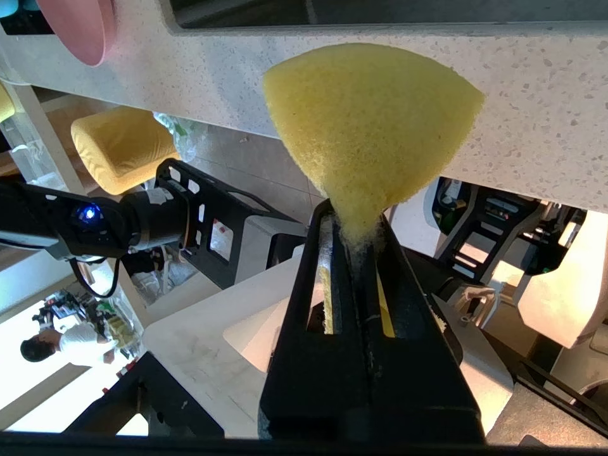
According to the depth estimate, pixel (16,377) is 347.4 cm from the camera.
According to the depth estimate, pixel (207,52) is 41.6 cm from the camera.
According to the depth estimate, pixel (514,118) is 24.5 cm from the camera.
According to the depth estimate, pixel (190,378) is 29.6 cm from the camera.
